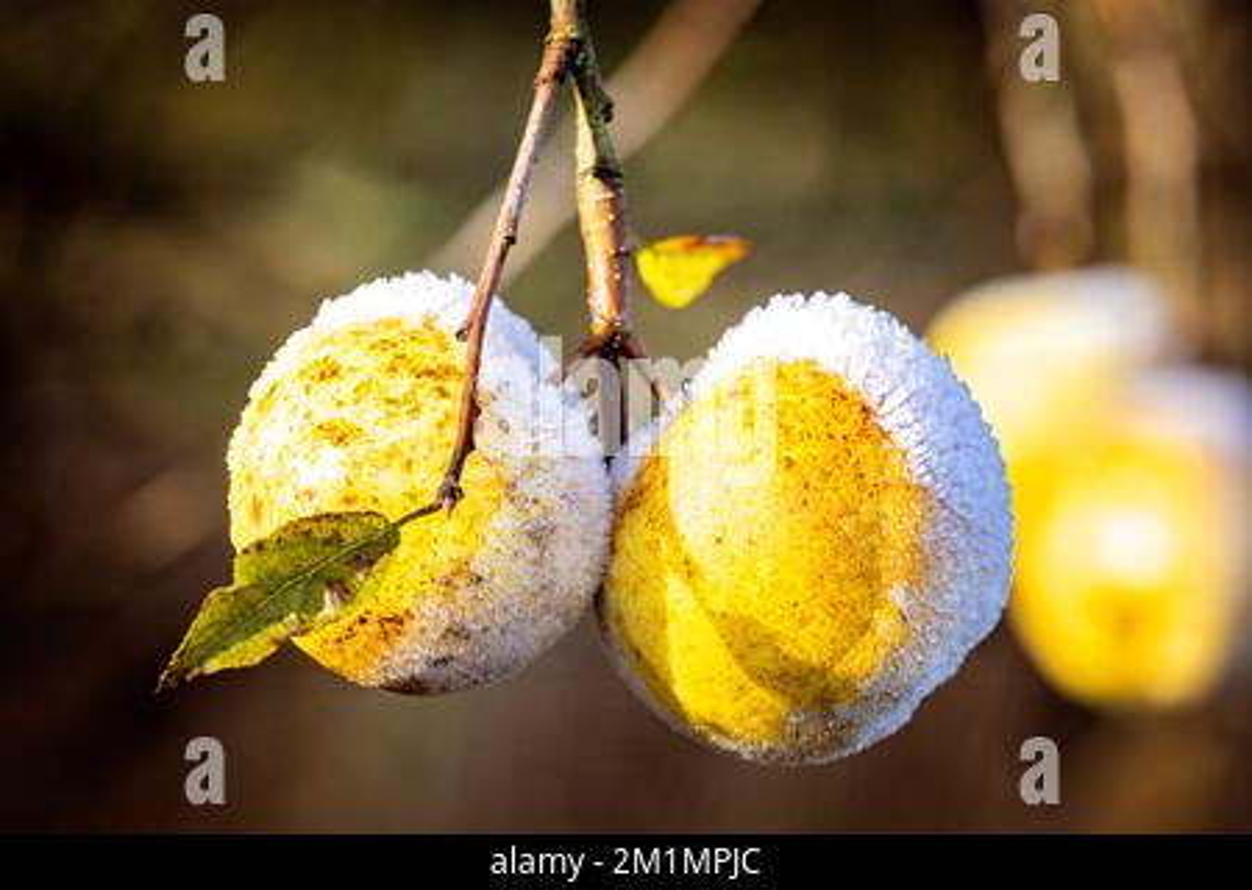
Prompt: If you measured straight from point x=849, y=610 to the green leaf at pixel x=282, y=591 with a ruler, what would you get?
Response: 0.088 m.

Prompt: the camera and the green leaf at pixel x=282, y=591 more than 0.16 m apart? (Y/N)
Response: Y.

Prompt: Range to point x=902, y=421?
Response: 0.378 m.

Prompt: Estimate how far from the lens point x=849, y=610 is.
Response: 0.374 m.

Prompt: Distance of point x=816, y=529 from the lens?
Response: 0.373 m.

Prompt: how far away is point x=930, y=421 from the camera in this shot
Response: 0.381 m.

Prompt: Estimate the distance that separates point x=930, y=421 and point x=902, y=421.
Response: 0.005 m.

